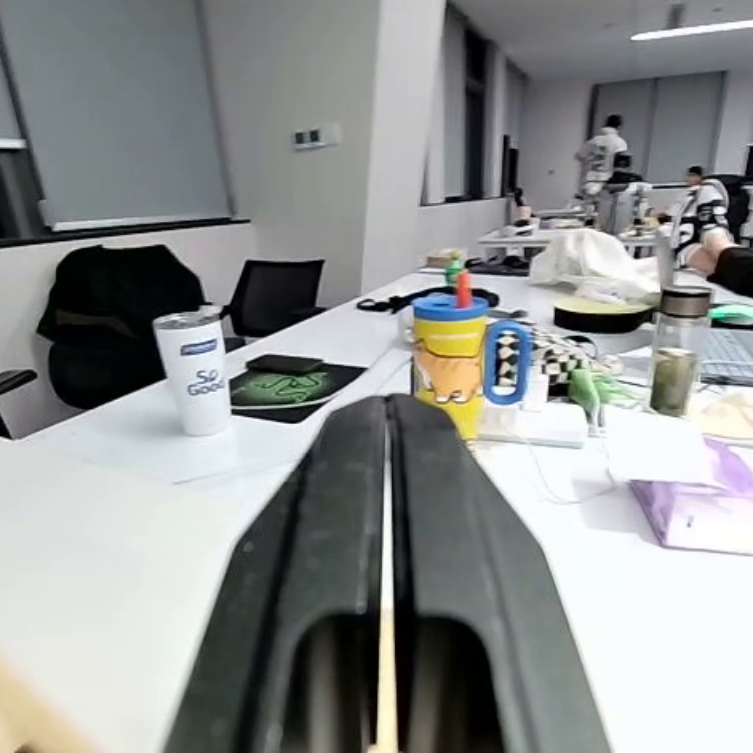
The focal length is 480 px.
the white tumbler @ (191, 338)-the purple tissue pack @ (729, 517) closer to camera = The purple tissue pack
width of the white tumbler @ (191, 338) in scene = 0.080 m
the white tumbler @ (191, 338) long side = 0.178 m
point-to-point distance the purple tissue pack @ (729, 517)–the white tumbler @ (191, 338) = 0.638 m
